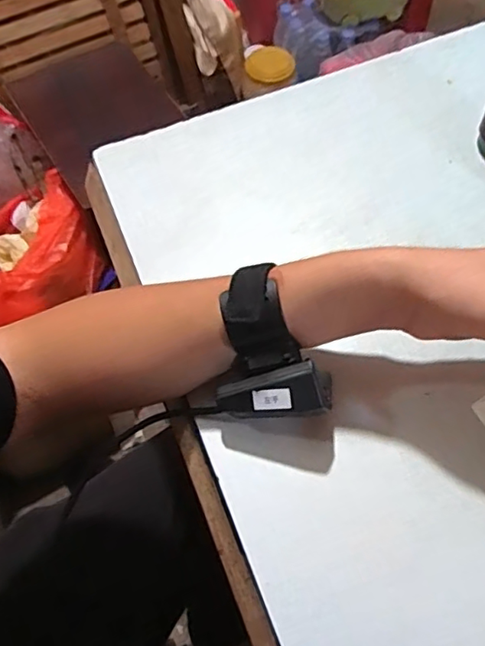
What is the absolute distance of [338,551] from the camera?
0.320 m

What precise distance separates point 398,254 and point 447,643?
0.218 meters

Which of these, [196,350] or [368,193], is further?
[368,193]

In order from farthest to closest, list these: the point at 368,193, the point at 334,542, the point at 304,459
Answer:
the point at 368,193, the point at 304,459, the point at 334,542

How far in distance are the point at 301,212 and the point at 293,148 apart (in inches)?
2.48

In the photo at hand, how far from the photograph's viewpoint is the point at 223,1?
138.1 centimetres

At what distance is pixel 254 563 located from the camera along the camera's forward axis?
0.325 meters

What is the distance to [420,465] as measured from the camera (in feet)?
1.125

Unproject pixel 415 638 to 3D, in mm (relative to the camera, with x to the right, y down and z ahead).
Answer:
(98, 180, 290)

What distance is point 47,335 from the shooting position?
368 millimetres

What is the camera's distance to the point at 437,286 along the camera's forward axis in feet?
0.956

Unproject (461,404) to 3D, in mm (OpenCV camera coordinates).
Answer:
(151, 59, 368)

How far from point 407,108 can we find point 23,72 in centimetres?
93.5

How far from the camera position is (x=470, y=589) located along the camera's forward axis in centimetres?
30.0

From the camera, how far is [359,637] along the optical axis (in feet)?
0.970

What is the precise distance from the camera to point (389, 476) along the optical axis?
340 mm

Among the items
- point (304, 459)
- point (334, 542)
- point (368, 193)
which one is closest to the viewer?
point (334, 542)

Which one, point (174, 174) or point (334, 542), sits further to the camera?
point (174, 174)

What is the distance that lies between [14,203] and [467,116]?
82.5 cm

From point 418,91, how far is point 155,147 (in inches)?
9.26

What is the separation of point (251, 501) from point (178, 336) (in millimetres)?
113

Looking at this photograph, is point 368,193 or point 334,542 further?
point 368,193

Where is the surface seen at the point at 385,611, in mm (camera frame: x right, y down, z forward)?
(84, 168, 299)
